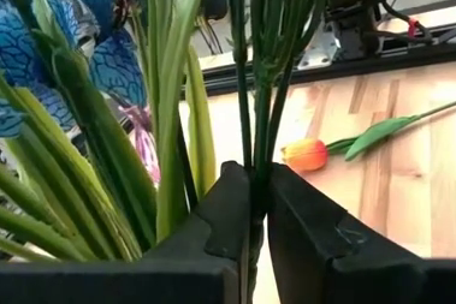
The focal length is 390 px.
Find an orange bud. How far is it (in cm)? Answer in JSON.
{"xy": [306, 154], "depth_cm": 38.8}
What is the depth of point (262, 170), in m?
0.098
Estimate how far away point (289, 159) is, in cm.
39.3
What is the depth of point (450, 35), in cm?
47.7
